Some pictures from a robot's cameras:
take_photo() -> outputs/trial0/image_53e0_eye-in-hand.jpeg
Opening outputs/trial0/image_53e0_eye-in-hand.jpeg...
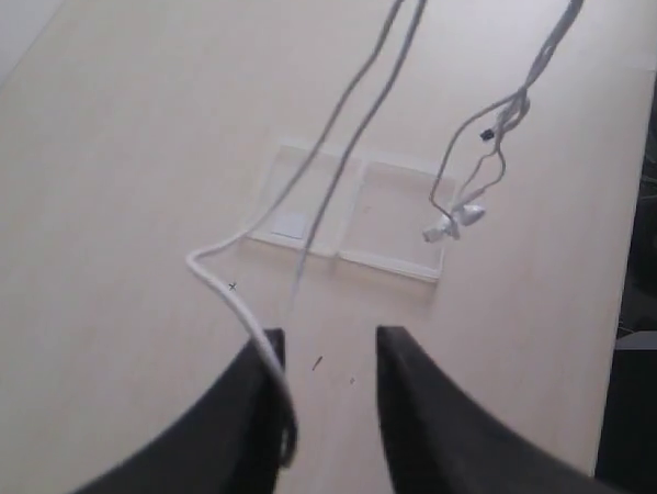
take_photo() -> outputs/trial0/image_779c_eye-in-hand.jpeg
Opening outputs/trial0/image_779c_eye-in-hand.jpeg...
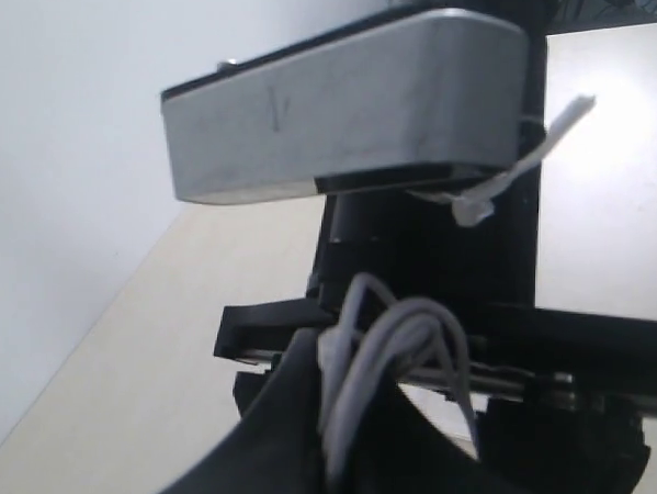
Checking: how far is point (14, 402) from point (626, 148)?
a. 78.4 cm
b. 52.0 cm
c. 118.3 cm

a. 78.4 cm

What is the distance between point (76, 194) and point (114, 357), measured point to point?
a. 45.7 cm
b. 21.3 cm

b. 21.3 cm

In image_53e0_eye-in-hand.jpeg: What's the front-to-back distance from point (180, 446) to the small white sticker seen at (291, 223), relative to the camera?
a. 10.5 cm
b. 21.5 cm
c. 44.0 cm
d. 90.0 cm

c. 44.0 cm

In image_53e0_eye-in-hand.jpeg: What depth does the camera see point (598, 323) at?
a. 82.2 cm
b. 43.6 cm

b. 43.6 cm

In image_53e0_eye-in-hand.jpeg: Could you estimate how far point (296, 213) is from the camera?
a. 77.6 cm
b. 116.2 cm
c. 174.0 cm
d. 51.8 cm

d. 51.8 cm

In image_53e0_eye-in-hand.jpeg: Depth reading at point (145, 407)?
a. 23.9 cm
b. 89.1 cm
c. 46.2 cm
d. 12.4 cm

c. 46.2 cm

